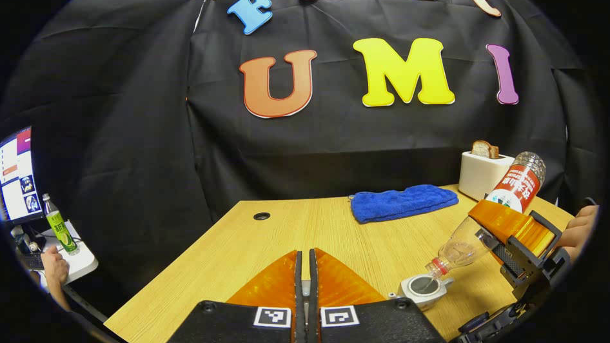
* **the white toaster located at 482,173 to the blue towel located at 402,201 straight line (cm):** 29.0
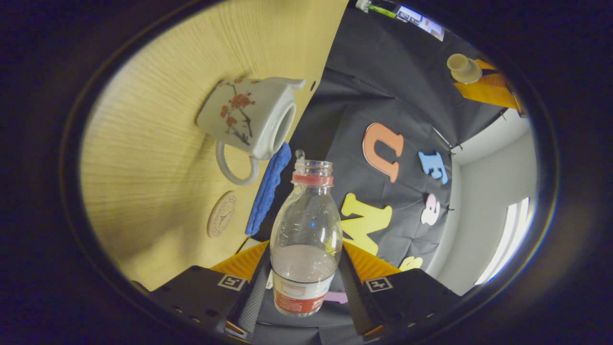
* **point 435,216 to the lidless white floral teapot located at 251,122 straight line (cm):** 133.0
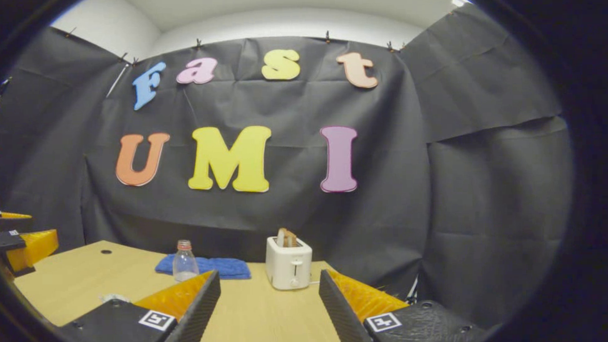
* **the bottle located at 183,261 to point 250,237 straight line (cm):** 45.7
